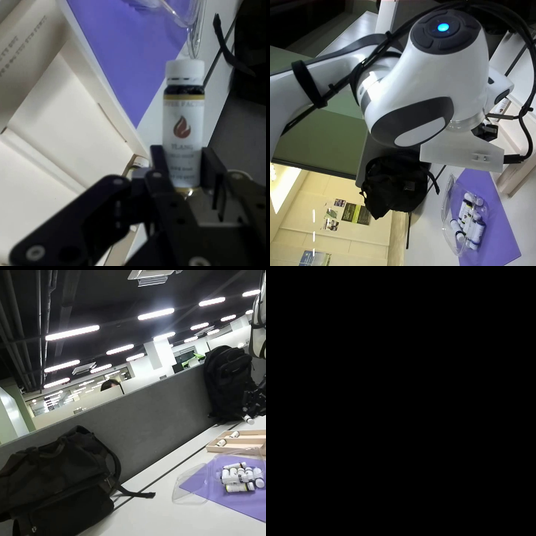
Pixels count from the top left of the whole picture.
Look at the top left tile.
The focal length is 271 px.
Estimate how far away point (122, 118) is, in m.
0.302
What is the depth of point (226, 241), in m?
0.089
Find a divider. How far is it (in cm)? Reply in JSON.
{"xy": [43, 161], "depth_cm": 24.0}
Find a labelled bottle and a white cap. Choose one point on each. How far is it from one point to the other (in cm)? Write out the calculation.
Labelled bottle: at (184, 118), depth ≈ 15.4 cm
White cap: at (185, 72), depth ≈ 15.1 cm
Gap across the image ≈ 2.5 cm
Depth gap = 15.4 − 15.1 = 0.3 cm
Total distance = √(gap across the image² + depth gap²) = √(2.5² + 0.3²) = 2.5 cm
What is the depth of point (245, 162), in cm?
67.9
